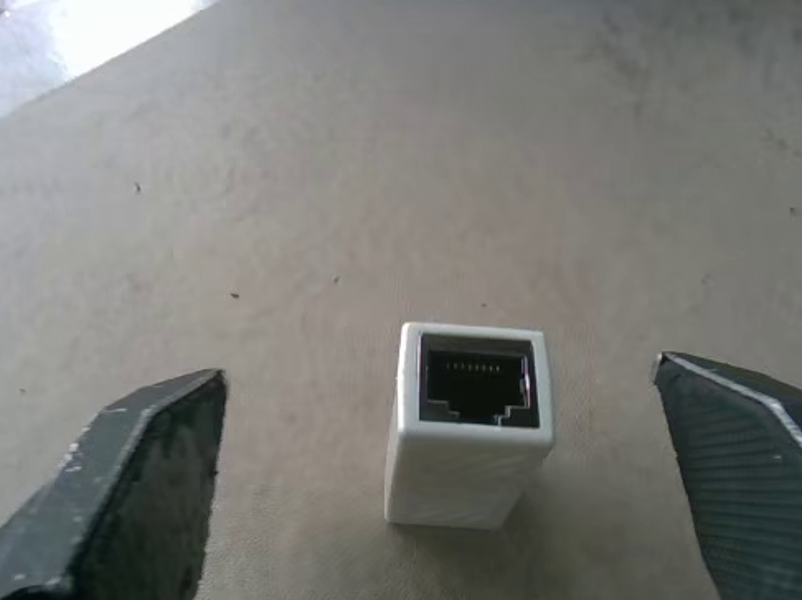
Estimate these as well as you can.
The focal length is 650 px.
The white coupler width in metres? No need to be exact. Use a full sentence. Width-wise, the white coupler comes in at 0.02 m.
